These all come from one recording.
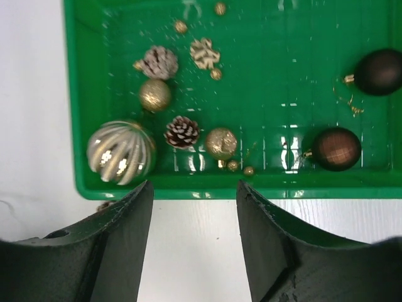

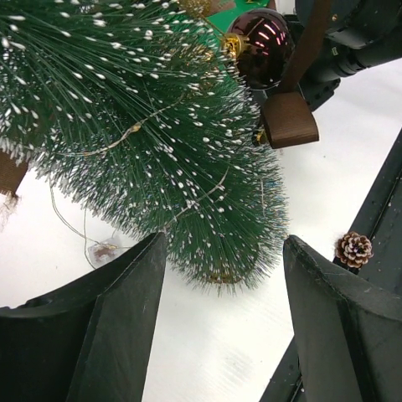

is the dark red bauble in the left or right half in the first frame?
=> right
